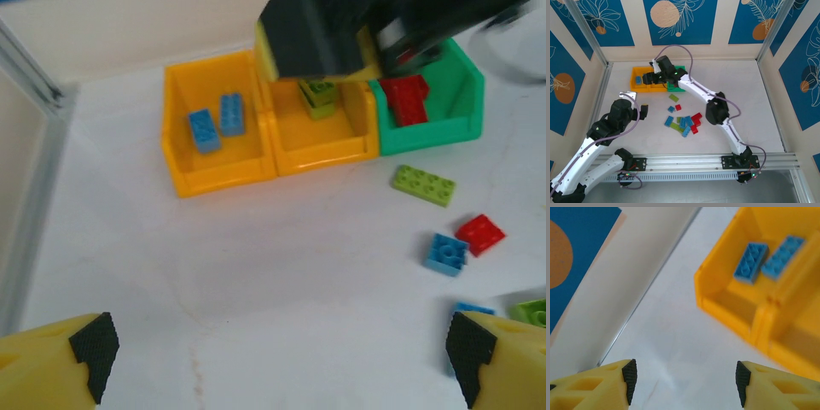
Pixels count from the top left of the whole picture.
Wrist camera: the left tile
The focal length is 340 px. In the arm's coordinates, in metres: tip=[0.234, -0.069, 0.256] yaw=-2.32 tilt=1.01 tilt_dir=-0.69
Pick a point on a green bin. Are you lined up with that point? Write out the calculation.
Green bin: at (427, 135)
Going straight down, the gripper lands at: (305, 388)
Offset right in the image ≈ 0.152 m
Offset up in the image ≈ 0.251 m
Image right, in the arm's axes = (cos(yaw), sin(yaw)) = (cos(-2.32), sin(-2.32)) = (-0.681, -0.732)
Image up, in the arm's axes = (-sin(yaw), cos(yaw)) = (0.732, -0.681)
Move = offset right × image right + offset up × image up = 0.152 × (-0.681, -0.732) + 0.251 × (0.732, -0.681) = (0.080, -0.282) m
Goal = tip + move = (0.234, -0.069) + (0.080, -0.282) = (0.314, -0.351) m
Distance to move = √(0.080² + (-0.282)²) = 0.293 m
Lined up (within 0.02 m)? 0.293 ≥ 0.02, so no
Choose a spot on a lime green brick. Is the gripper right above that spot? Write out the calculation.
Lime green brick: at (318, 95)
Going straight down, the gripper lands at: (305, 388)
Offset right in the image ≈ 0.034 m
Offset up in the image ≈ 0.326 m
Image right, in the arm's axes = (cos(yaw), sin(yaw)) = (cos(-2.32), sin(-2.32)) = (-0.681, -0.732)
Image up, in the arm's axes = (-sin(yaw), cos(yaw)) = (0.732, -0.681)
Move = offset right × image right + offset up × image up = 0.034 × (-0.681, -0.732) + 0.326 × (0.732, -0.681) = (0.215, -0.247) m
Goal = tip + move = (0.234, -0.069) + (0.215, -0.247) = (0.449, -0.316) m
Distance to move = √(0.215² + (-0.247)²) = 0.327 m
Lined up (within 0.02 m)? 0.327 ≥ 0.02, so no
